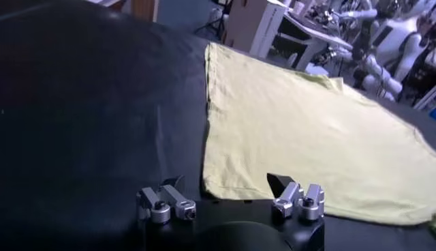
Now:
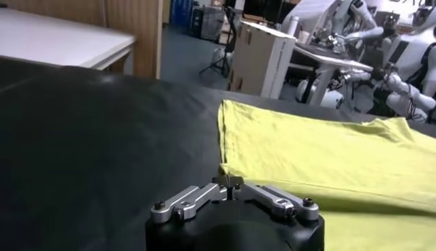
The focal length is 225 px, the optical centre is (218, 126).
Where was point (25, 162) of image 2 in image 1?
[63, 60]
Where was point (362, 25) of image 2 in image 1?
[360, 5]
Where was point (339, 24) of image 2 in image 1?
[337, 1]
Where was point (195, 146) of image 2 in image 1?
[181, 73]
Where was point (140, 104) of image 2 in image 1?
[141, 39]
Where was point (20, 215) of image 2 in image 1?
[69, 87]
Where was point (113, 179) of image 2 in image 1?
[124, 80]
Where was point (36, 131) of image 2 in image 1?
[65, 43]
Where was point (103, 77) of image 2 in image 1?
[110, 13]
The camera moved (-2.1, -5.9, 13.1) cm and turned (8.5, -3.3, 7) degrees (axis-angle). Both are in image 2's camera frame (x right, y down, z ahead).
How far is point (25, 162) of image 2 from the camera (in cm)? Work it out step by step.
Same point in image 1: (63, 60)
Lens distortion: small
With the camera's turn undone = (63, 60) rotated by (-8.5, 3.3, -7) degrees = (80, 114)
Shift in x = 80 - 25 = 55 px
Pixels from centre = 80 - 218 = -138 px
Depth = (focal length × move right - pixels from centre × move ahead) / shift = (225 × (-2.1) - (-138) × 13.1) / 55 = (-472.5 - (-1807.8)) / 55 = 1335.3 / 55 = 24.3 cm
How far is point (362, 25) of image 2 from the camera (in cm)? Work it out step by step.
Same point in image 1: (360, 5)
Lens distortion: small
With the camera's turn undone = (360, 5) rotated by (-8.5, 3.3, -7) degrees = (354, 26)
Shift in x = 354 - 362 = -8 px, too small to triangulate
Estimated depth ≈ 248.3 cm
